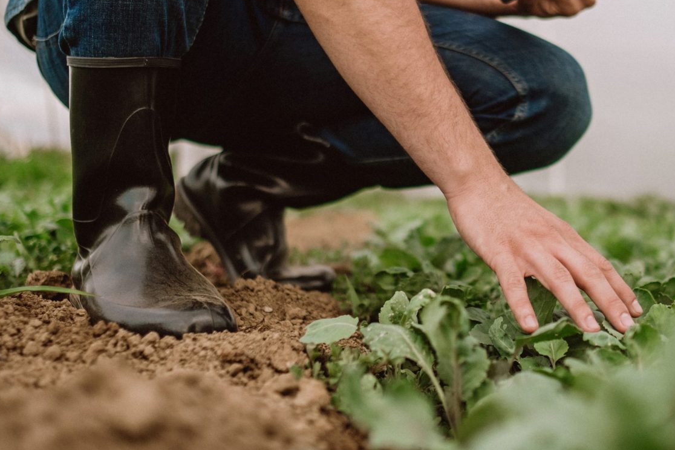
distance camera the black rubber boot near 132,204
70.7cm.

